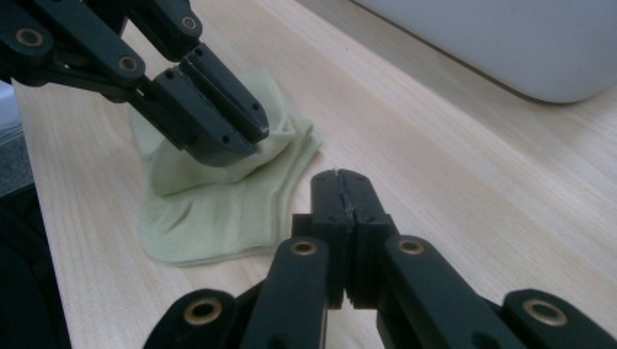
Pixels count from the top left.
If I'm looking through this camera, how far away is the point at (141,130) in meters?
0.184 metres

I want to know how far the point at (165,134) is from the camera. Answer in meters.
0.114 metres

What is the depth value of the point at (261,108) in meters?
0.130 metres

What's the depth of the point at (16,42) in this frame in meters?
0.079 metres

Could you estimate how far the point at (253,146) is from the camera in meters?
0.134 metres

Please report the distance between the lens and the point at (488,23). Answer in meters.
0.166 metres

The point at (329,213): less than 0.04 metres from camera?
no

